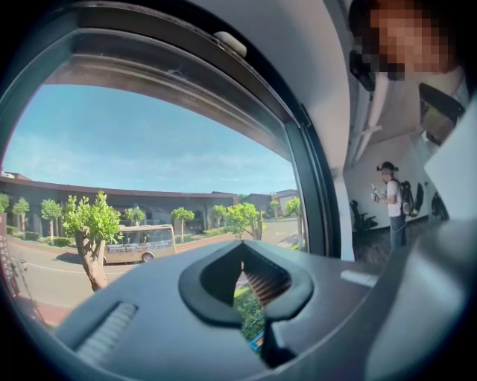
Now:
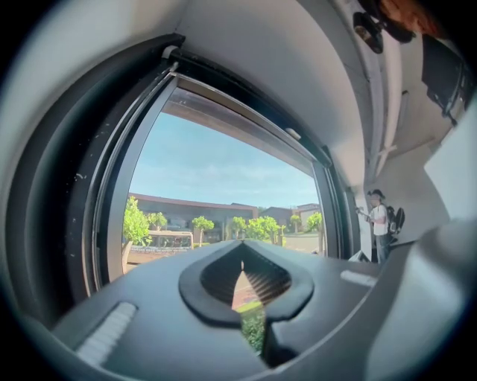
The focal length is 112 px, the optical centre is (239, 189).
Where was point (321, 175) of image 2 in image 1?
[297, 150]
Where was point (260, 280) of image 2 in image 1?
on the gripper
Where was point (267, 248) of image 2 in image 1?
on the gripper
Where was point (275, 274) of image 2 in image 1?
on the gripper
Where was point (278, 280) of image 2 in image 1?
on the gripper
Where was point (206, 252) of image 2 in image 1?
on the gripper
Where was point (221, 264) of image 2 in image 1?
on the gripper
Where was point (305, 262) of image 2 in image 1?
on the gripper
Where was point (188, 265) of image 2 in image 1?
on the gripper
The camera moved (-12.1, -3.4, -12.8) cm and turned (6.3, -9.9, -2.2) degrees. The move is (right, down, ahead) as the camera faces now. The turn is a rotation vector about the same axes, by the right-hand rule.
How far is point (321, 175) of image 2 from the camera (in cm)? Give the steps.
Same point in image 1: (297, 150)
Lens distortion: too large to triangulate
Depth ≈ 54.0 cm
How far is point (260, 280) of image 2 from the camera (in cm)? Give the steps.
Same point in image 1: it moves with the camera, so can't triangulate
Depth ≈ 7.9 cm
